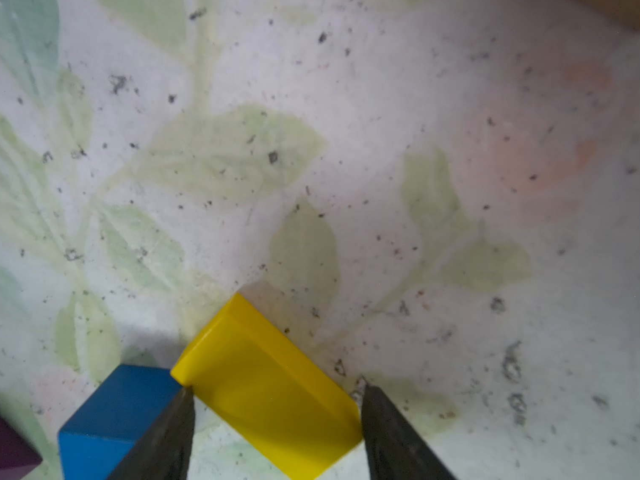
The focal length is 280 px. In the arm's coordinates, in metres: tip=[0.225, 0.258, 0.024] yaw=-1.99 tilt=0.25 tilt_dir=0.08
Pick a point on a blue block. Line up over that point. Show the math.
Blue block: at (127, 403)
Spot straight below the gripper: (275, 403)
Gap right in the image ≈ -0.050 m
Gap up in the image ≈ -0.001 m
Image right, in the arm's axes = (cos(yaw), sin(yaw)) = (cos(-1.99), sin(-1.99)) = (-0.407, -0.913)
Image up, in the arm's axes = (-sin(yaw), cos(yaw)) = (0.913, -0.407)
Move = gap right * image right + gap up * image up = -0.050 * (-0.407, -0.913) + (-0.001) * (0.913, -0.407) = (0.019, 0.046) m
Goal = tip + move = (0.225, 0.258) + (0.019, 0.046) = (0.244, 0.304) m
Distance to move = sqrt(0.019^2 + 0.046^2) = 0.050 m
Lined up before moving (within 0.02 m)? 0.050 >= 0.02, so no
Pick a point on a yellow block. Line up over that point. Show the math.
Yellow block: at (254, 378)
Spot straight below the gripper: (275, 403)
Gap right in the image ≈ -0.006 m
Gap up in the image ≈ 0.011 m
Image right, in the arm's axes = (cos(yaw), sin(yaw)) = (cos(-1.99), sin(-1.99)) = (-0.407, -0.913)
Image up, in the arm's axes = (-sin(yaw), cos(yaw)) = (0.913, -0.407)
Move = gap right * image right + gap up * image up = -0.006 * (-0.407, -0.913) + 0.011 * (0.913, -0.407) = (0.012, 0.001) m
Goal = tip + move = (0.225, 0.258) + (0.012, 0.001) = (0.237, 0.259) m
Distance to move = sqrt(0.012^2 + 0.001^2) = 0.012 m
Lined up before moving (within 0.02 m)? 0.012 < 0.02, so yes
